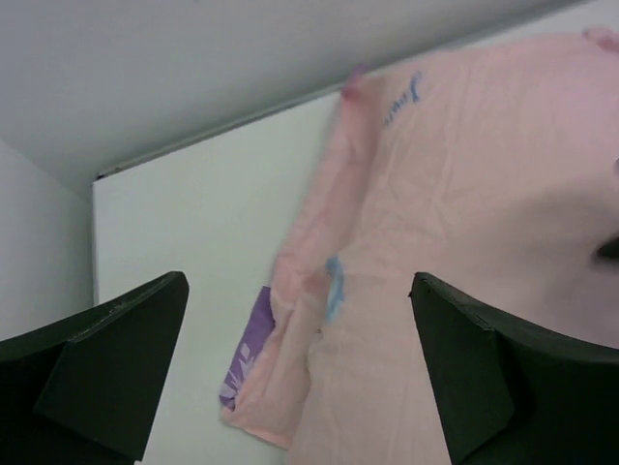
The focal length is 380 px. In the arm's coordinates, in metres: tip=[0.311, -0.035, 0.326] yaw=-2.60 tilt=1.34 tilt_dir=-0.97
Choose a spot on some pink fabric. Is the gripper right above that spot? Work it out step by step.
Pink fabric: at (467, 159)
Spot straight below the gripper: (372, 370)
Error right in the picture ≈ 0.148 m
Error up in the picture ≈ 0.267 m
Picture right, in the arm's axes = (cos(yaw), sin(yaw)) = (cos(-2.60), sin(-2.60)) = (-0.857, -0.516)
Picture up, in the arm's axes = (-sin(yaw), cos(yaw)) = (0.516, -0.857)
Move = error right × picture right + error up × picture up = 0.148 × (-0.857, -0.516) + 0.267 × (0.516, -0.857) = (0.011, -0.305) m
New position = tip + move = (0.311, -0.035) + (0.011, -0.305) = (0.322, -0.340) m
Length of the move = √(0.011² + (-0.305)²) = 0.305 m
Lined up (within 0.02 m)? 0.305 ≥ 0.02, so no
